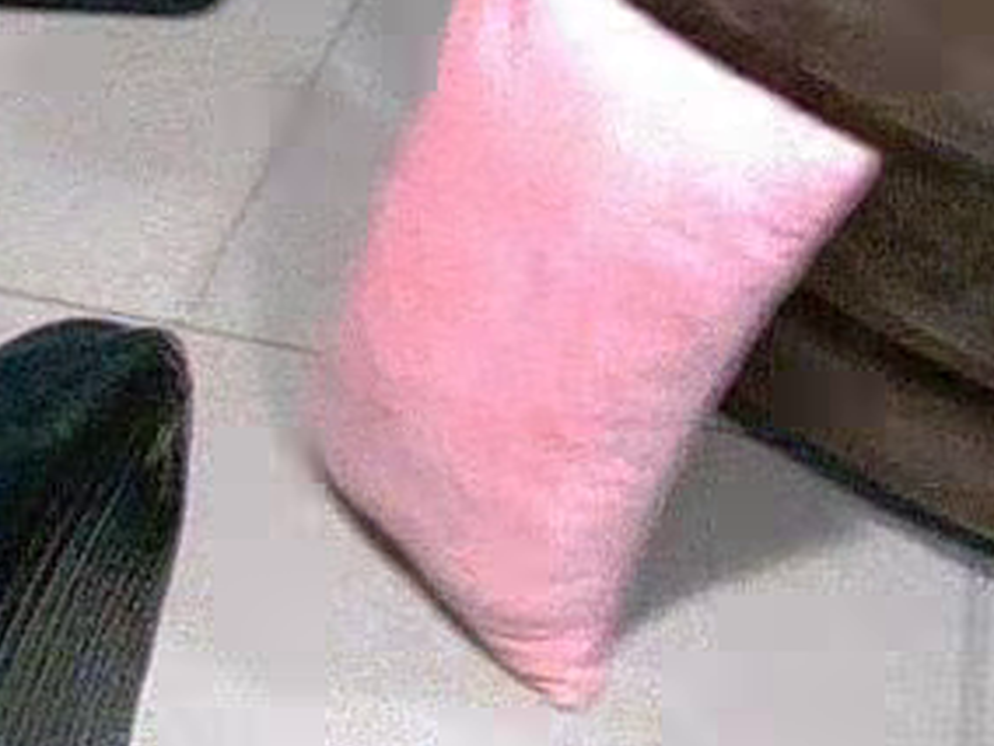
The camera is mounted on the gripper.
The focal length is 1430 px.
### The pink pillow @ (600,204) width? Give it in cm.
My estimate is 21.2 cm.

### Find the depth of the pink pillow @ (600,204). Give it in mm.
I'd estimate 691 mm.

